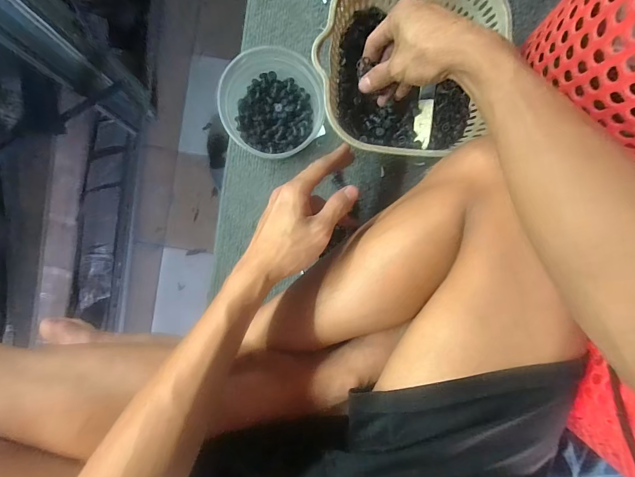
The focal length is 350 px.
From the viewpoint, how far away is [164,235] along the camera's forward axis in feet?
4.58

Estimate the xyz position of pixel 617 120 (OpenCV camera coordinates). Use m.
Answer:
(0.261, -0.102, 0.321)

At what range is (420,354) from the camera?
0.33 meters

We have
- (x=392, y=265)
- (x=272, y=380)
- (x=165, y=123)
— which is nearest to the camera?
(x=392, y=265)

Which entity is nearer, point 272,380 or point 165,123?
point 272,380

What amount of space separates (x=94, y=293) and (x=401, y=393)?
1.24m

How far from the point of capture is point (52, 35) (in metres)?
0.78

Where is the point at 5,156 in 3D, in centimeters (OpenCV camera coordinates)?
(-75.0, -19.6, 80.7)

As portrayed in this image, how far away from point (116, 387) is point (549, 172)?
38.4cm

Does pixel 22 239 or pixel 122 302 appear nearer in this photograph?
pixel 22 239

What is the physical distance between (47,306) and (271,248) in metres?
1.25

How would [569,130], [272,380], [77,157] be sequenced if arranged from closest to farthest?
[569,130] < [272,380] < [77,157]

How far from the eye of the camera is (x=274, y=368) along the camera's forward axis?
0.37 meters

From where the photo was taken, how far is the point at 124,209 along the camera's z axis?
4.178 ft

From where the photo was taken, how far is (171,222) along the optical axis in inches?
55.64

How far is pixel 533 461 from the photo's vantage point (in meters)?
0.31

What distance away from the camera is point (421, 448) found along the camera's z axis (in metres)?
0.32

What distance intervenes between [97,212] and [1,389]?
1.10 metres

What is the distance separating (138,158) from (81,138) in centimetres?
18.6

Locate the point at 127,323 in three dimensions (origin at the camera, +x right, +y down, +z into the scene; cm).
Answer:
(-74.1, 33.5, 130.8)

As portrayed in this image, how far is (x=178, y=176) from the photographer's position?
1.41 meters

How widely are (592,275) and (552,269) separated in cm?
2.6
